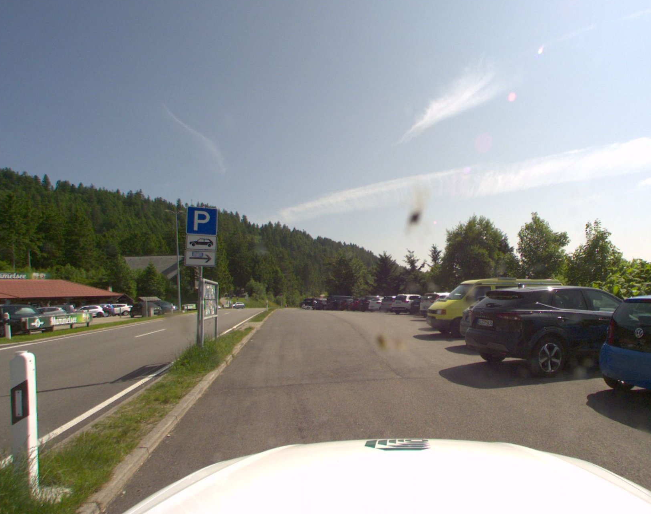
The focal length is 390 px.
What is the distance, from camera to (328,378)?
696 centimetres

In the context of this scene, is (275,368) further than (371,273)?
No

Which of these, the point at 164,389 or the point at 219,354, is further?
the point at 219,354

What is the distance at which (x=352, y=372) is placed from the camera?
7.22m

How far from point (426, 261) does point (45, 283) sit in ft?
200

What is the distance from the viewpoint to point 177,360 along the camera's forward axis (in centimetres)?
964

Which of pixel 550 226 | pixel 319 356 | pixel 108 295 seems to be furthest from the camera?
pixel 108 295

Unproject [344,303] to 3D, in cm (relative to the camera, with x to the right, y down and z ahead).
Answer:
(244, 549, 4605)

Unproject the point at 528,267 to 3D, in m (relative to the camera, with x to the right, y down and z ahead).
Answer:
(18.20, 0.80, 32.18)

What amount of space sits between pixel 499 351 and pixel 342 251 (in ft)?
180

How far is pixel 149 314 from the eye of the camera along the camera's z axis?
34.7 m

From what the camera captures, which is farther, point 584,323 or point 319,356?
point 319,356

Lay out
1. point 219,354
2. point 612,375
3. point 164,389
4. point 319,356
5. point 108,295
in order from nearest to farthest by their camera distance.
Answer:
point 612,375, point 164,389, point 219,354, point 319,356, point 108,295

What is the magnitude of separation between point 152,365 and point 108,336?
10329 millimetres

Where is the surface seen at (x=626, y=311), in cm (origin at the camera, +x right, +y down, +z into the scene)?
(431, 74, 487)

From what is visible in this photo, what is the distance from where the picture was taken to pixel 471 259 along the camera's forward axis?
34.0 metres

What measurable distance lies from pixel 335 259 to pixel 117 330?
4141 centimetres

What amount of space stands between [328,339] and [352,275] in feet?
154

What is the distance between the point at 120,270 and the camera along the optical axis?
83615 mm

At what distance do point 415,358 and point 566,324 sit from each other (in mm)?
3289

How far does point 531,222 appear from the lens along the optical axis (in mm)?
31976

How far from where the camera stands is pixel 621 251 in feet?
54.7

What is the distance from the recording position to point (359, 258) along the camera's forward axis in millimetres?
62279
